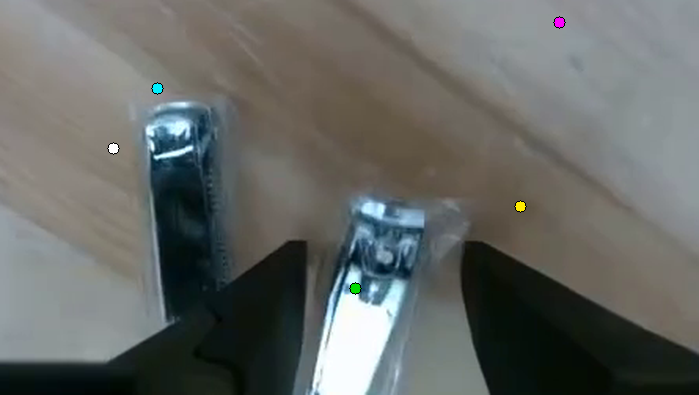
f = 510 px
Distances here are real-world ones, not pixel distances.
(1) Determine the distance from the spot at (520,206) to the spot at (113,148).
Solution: 85 millimeters
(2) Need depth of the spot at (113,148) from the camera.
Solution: 104 millimeters
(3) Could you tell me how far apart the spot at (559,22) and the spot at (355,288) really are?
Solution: 65 millimeters
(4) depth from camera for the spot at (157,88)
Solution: 100 millimeters
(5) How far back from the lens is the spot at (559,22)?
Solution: 93 millimeters
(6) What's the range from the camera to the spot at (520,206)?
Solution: 106 millimeters
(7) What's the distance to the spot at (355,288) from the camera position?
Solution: 109 millimeters
